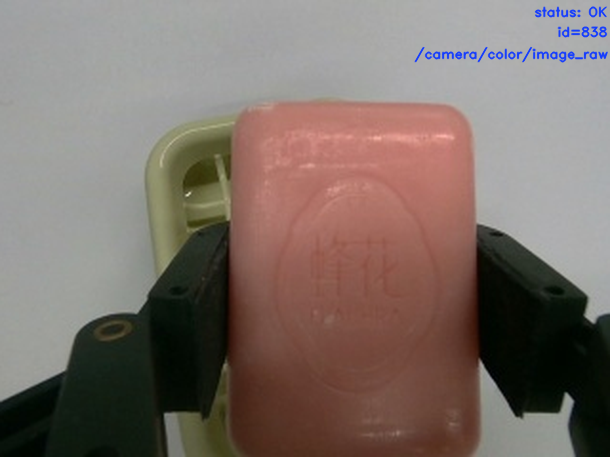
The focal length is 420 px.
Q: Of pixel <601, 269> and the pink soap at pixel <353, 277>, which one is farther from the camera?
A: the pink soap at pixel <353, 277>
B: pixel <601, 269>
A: B: pixel <601, 269>
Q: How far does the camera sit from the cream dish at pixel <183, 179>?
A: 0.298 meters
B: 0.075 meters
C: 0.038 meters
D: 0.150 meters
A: D: 0.150 meters
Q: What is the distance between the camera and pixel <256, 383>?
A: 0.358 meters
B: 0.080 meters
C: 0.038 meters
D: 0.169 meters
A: B: 0.080 meters
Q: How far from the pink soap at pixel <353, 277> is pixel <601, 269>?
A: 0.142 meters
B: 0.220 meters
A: A: 0.142 meters
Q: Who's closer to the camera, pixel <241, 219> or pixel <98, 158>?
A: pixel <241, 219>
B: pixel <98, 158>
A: A: pixel <241, 219>
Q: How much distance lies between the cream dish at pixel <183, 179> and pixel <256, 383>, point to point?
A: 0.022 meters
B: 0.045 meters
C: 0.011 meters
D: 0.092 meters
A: D: 0.092 meters
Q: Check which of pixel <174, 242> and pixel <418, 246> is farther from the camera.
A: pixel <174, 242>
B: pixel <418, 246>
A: A: pixel <174, 242>
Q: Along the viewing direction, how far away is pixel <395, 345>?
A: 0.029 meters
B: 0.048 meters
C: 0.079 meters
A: C: 0.079 meters
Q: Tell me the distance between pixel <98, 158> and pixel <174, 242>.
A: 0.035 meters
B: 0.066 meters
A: B: 0.066 meters
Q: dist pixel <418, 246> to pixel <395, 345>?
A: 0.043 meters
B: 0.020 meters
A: B: 0.020 meters
